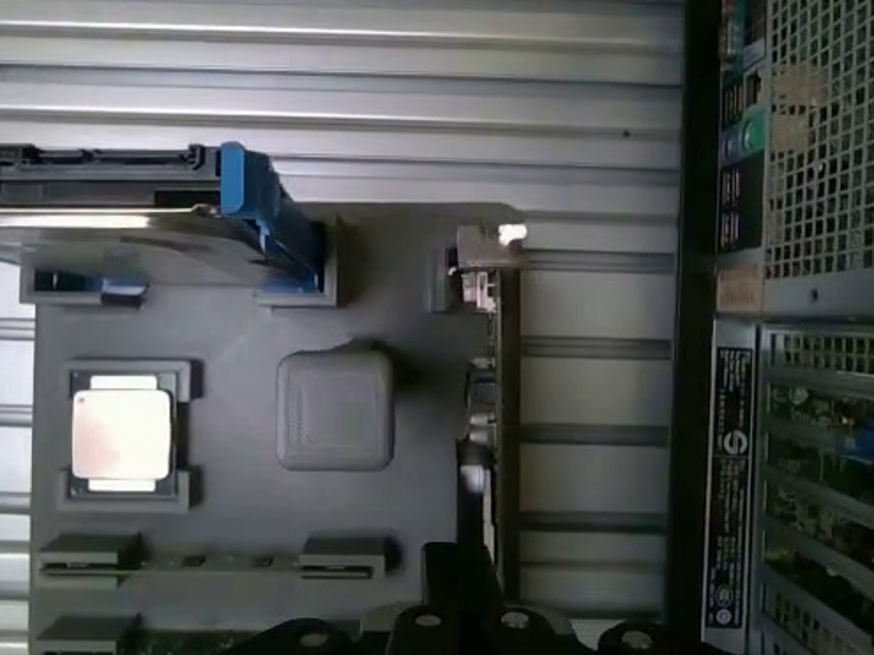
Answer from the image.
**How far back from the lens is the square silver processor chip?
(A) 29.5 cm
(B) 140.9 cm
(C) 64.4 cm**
(A)

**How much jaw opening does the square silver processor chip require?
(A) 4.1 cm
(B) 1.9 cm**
(A)

